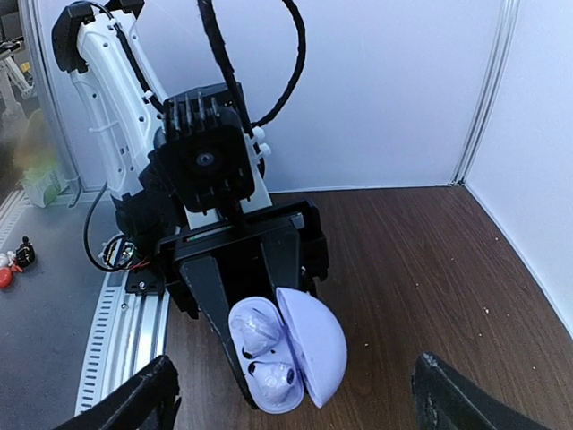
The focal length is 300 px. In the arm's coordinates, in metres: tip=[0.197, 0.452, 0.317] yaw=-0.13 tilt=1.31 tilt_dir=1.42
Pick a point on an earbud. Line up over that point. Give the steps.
Earbud: at (261, 331)
Spot straight below the gripper: (295, 380)
Error right in the picture ≈ -0.012 m
Error up in the picture ≈ 0.016 m
Picture right, in the arm's axes = (cos(yaw), sin(yaw)) = (cos(-0.13), sin(-0.13)) = (0.992, -0.130)
Picture up, in the arm's axes = (-sin(yaw), cos(yaw)) = (0.130, 0.992)
Move = error right × picture right + error up × picture up = -0.012 × (0.992, -0.130) + 0.016 × (0.130, 0.992) = (-0.010, 0.017) m
Goal = tip + move = (0.197, 0.452) + (-0.010, 0.017) = (0.187, 0.469) m
Length of the move = √((-0.010)² + 0.017²) = 0.01972 m
Lined up to begin with (within 0.02 m)? 0.01972 < 0.02, so yes
